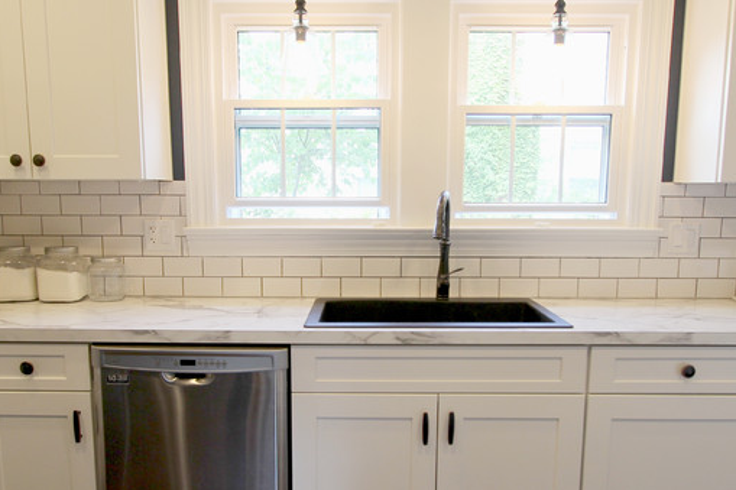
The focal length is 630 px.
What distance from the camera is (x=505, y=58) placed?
261 centimetres

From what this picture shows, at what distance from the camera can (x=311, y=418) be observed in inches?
77.5

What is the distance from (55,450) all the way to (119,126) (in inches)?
44.0

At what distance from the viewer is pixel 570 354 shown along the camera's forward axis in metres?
1.98

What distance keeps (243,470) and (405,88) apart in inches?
61.4

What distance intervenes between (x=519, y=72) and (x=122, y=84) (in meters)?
1.53

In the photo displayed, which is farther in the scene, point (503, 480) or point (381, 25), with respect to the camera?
point (381, 25)

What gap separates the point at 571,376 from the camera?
198 cm

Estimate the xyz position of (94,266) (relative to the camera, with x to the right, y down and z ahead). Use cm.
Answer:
(-104, 9, 236)

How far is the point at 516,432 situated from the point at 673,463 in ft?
1.70

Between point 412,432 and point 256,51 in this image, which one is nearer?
point 412,432

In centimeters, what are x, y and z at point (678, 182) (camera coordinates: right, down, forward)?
(124, -24, 256)

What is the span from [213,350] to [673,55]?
2.07 meters

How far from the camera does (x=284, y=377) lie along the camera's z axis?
6.42 ft

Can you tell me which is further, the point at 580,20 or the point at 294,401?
the point at 580,20

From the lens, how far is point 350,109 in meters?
2.59

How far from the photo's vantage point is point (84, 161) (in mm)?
2232

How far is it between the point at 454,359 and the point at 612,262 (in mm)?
981

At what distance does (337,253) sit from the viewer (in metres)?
2.54

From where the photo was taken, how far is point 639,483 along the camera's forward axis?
2.01 metres

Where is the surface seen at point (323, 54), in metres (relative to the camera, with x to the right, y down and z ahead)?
(-0.18, -0.76, 2.59)
